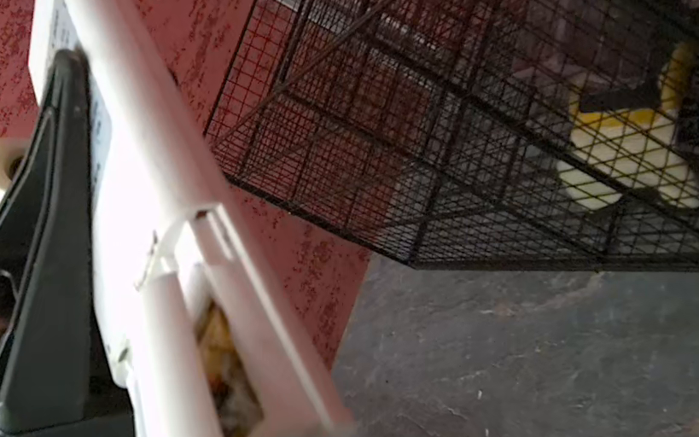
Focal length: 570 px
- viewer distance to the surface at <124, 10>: 12.8 cm.
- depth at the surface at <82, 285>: 12.2 cm.
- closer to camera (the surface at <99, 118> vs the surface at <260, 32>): The surface at <99, 118>.
